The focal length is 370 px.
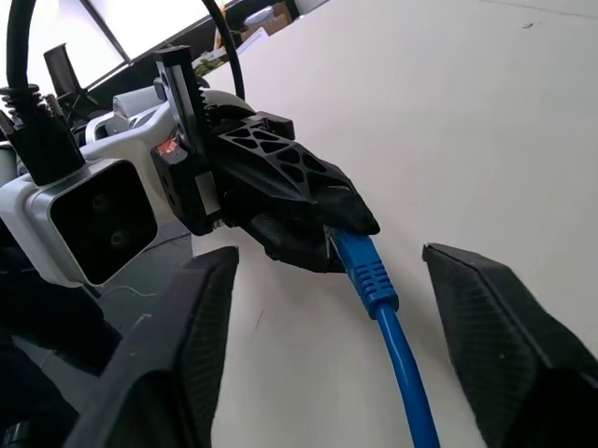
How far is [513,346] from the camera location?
6.2cm

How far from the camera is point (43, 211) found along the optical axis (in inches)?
5.12

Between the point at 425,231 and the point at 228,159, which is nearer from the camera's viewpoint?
the point at 228,159

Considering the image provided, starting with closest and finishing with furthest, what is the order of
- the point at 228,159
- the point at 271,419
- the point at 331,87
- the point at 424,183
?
the point at 228,159, the point at 271,419, the point at 424,183, the point at 331,87

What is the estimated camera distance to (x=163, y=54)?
13.6 centimetres

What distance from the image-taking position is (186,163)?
15.0cm

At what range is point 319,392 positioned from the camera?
18.9 cm

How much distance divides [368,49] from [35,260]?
0.422m

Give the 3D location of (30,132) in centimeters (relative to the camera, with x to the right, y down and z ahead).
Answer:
(-9.4, -3.3, 12.9)

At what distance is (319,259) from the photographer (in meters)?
0.141

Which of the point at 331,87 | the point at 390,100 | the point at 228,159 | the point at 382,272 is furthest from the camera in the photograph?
the point at 331,87

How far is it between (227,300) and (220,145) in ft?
0.292

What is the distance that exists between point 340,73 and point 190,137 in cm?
32.9

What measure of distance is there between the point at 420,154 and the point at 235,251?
0.709 ft

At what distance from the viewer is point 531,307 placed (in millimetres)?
66

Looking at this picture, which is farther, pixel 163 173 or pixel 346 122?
pixel 346 122

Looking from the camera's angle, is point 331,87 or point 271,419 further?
point 331,87

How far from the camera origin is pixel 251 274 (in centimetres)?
26.5

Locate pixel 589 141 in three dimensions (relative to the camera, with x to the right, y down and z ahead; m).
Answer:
(0.180, -0.051, 0.222)

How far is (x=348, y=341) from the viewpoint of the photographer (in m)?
0.201

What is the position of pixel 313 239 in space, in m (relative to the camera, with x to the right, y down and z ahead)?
(0.007, 0.006, 0.144)

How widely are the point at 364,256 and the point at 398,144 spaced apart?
7.81 inches
